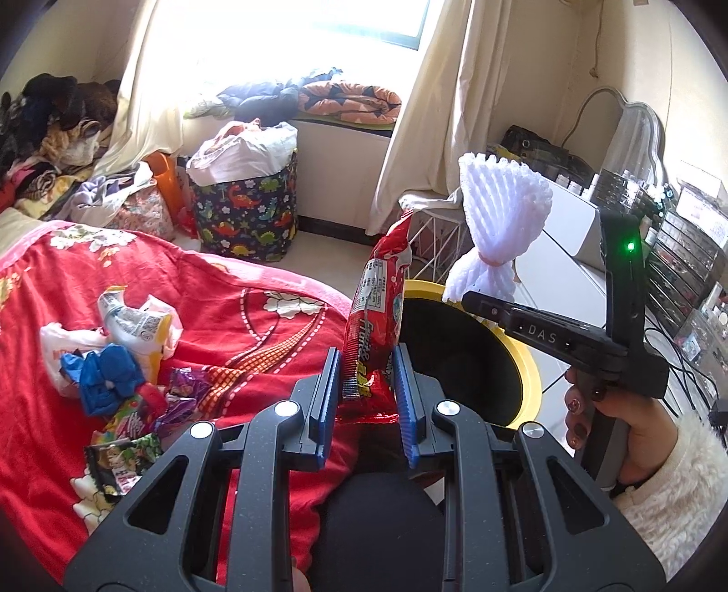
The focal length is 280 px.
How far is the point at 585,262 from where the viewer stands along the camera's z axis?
1.757 ft

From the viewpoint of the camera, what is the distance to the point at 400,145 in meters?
1.150

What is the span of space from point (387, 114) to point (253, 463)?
1.494 m

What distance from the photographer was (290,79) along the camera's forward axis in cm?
116.2

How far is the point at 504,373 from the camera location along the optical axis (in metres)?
0.374

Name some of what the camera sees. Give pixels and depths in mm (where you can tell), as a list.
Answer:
- long red shiny snack wrapper [378,314]: 121 mm
- red flowered bed cover [255,328]: 315 mm
- orange band [494,263]

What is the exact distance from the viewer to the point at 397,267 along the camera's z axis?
131 mm

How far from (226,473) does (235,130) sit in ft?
4.207

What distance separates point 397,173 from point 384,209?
0.187m

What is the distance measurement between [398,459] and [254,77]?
1.854 meters

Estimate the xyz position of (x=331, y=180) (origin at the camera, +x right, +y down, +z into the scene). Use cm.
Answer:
(-17.3, -59.1, 142.6)

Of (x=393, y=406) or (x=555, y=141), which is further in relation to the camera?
(x=555, y=141)

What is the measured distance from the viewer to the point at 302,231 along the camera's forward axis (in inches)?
62.80

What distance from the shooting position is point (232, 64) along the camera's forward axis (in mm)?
1239

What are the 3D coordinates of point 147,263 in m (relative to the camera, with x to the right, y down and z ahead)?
(-0.320, -0.038, 0.323)

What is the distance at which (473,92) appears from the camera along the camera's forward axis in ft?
2.999

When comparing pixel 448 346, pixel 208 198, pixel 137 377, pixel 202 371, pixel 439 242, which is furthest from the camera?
pixel 439 242

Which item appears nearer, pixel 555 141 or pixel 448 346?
pixel 448 346
